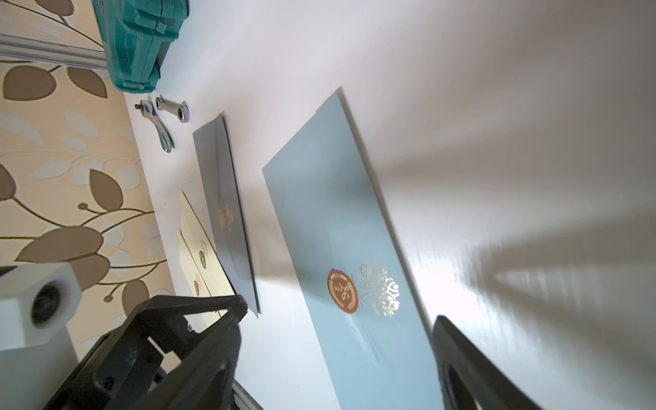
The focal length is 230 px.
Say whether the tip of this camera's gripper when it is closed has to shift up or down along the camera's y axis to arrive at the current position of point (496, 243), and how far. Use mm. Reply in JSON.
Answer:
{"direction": "up", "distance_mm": 34}

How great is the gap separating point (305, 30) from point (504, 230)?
5.79 inches

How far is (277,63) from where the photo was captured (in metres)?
0.163

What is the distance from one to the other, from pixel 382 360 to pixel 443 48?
16.7cm

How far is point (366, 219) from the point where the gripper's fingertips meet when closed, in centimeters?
6.2

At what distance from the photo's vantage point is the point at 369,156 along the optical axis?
5.04 inches

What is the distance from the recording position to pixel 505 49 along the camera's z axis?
83 mm

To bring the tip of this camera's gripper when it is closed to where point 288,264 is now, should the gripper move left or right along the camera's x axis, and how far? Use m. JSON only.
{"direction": "left", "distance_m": 0.041}

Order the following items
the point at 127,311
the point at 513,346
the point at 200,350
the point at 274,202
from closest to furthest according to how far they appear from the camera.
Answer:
the point at 200,350, the point at 513,346, the point at 274,202, the point at 127,311

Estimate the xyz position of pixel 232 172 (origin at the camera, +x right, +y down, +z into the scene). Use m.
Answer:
(-0.105, -0.028, 0.240)

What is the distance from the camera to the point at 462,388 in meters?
0.064

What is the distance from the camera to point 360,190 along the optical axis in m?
0.137

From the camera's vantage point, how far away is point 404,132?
11.3cm

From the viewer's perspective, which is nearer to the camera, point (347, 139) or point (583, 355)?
point (583, 355)

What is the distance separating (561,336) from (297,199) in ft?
0.504

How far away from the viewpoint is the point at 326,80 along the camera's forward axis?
0.452 ft

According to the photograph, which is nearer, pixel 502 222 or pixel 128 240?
pixel 502 222

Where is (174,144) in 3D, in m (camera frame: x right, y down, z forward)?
(-0.256, -0.085, 0.370)

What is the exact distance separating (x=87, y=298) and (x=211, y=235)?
55.8cm

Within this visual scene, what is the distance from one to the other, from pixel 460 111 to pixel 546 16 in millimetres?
34

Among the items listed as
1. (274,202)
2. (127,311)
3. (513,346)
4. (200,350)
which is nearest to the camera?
(200,350)

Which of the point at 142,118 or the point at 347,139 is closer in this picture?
the point at 347,139

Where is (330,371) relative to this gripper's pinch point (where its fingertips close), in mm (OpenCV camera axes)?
(-3, 82, 98)

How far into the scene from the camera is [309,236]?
17.7 centimetres

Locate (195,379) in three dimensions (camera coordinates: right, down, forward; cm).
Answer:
(-4.2, 5.0, 7.0)

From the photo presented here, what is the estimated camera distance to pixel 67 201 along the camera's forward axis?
578 millimetres
